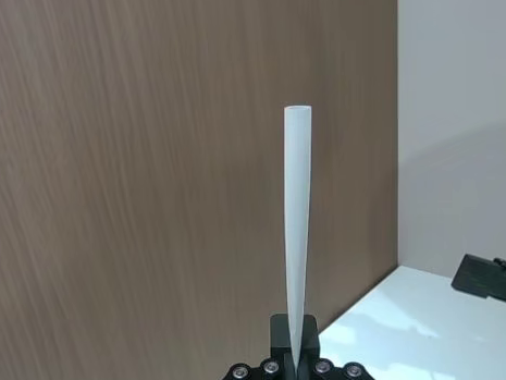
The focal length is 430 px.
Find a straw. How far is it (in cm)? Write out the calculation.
Position in the image: (297, 221)
Edges: (298, 106), (298, 367)
Size in pixels = 367 − 106 = 261 px
Actual size ≈ 8.8 cm
Distance from the camera = focal length × actual size ÷ size in pixels = 430 × 8.8 ÷ 261 = 14.5 cm
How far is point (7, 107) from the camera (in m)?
0.282
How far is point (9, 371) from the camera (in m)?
0.316
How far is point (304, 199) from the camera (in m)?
0.142
